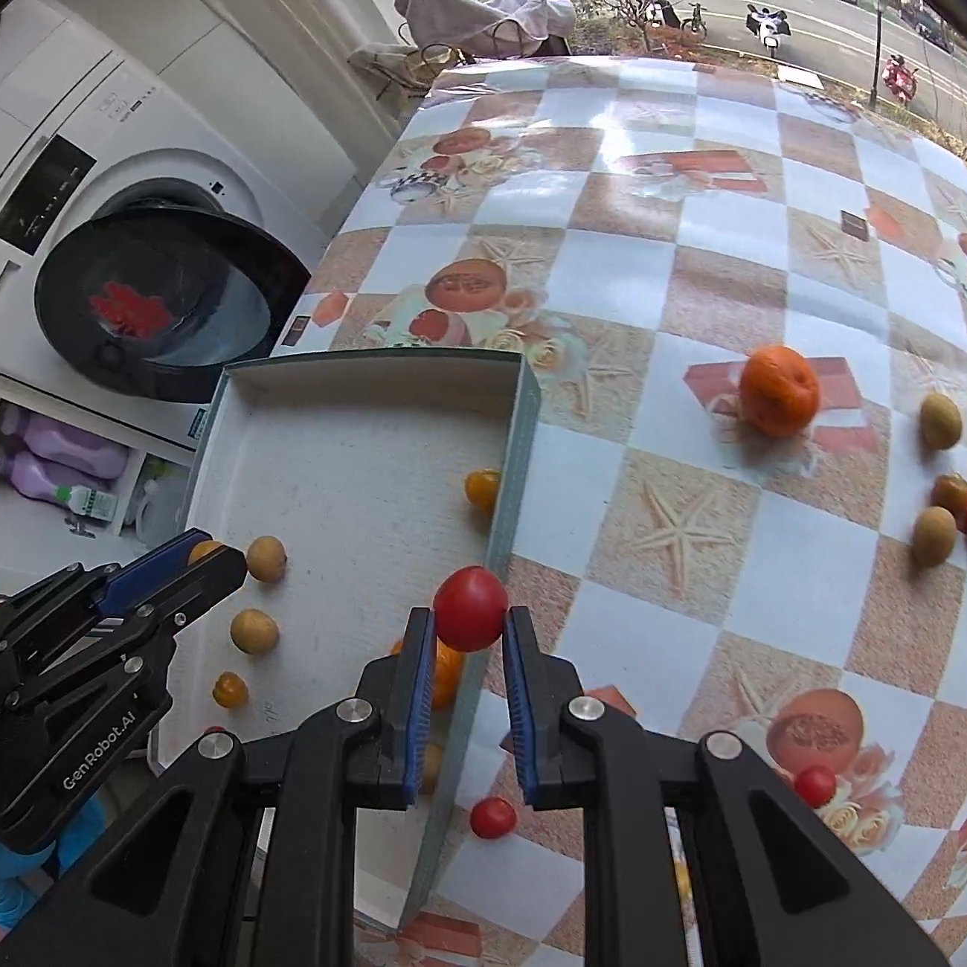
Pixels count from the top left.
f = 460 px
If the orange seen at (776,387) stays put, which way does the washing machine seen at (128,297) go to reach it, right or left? right
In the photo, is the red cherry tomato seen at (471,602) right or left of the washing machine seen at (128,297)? right
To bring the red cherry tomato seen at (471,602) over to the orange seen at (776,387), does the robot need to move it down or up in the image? up
